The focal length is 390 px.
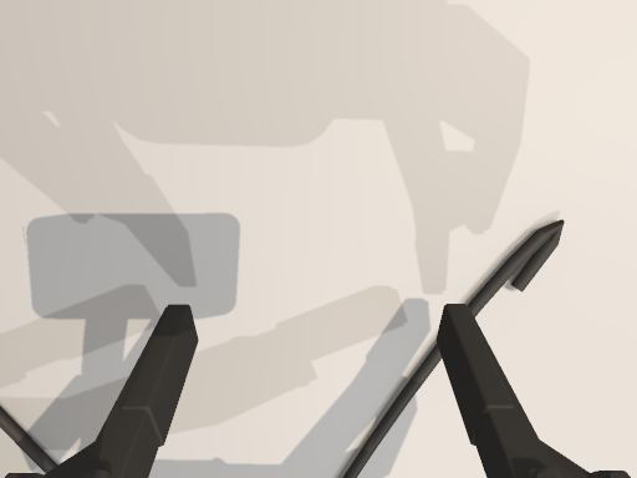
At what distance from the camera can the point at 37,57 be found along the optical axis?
5.07 inches

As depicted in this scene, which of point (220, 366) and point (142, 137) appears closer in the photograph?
point (142, 137)

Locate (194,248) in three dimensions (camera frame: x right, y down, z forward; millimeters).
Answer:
(-46, 3, 144)

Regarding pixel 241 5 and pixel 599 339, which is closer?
pixel 241 5

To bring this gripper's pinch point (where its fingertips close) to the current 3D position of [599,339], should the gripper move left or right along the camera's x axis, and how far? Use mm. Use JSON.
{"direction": "right", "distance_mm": 108}

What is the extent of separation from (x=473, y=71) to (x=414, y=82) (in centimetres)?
1.9

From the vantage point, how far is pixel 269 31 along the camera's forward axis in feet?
0.410

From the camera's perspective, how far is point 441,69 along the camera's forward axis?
126mm

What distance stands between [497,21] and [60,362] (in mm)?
203

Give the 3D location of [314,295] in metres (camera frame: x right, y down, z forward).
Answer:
(-0.002, 0.021, 0.147)

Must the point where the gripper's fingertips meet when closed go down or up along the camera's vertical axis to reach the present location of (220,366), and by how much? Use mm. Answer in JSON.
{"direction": "down", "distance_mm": 23}

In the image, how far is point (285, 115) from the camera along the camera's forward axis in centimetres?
13.1

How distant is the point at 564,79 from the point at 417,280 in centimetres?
8.2

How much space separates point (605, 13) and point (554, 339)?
0.370ft

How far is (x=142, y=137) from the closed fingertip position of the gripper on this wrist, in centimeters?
8.8

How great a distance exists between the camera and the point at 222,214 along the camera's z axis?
140 millimetres

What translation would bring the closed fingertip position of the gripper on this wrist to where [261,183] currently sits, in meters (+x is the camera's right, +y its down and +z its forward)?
(-0.020, -0.048, 0.007)

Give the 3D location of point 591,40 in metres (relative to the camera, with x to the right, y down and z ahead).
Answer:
(0.087, -0.063, 0.123)

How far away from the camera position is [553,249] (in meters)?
0.136

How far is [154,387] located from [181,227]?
0.061m

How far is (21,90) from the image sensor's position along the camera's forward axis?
13.1 centimetres

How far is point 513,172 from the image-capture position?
0.134 metres

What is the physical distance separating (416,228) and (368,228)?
0.017 metres

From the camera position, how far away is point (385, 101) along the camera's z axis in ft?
0.424
